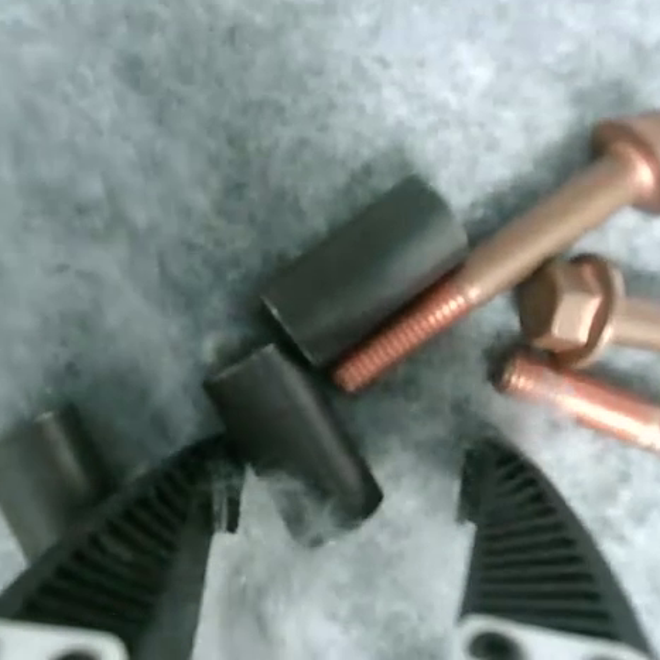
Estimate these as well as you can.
Tell me the width of the short black sleeve in the real world. -> 1.7 cm
What's the length of the vector from the short black sleeve at pixel (294, 437) to the copper bolt at pixel (556, 218)? -> 6.4 cm
I'd like the real length of the short black sleeve, please. -> 3.7 cm
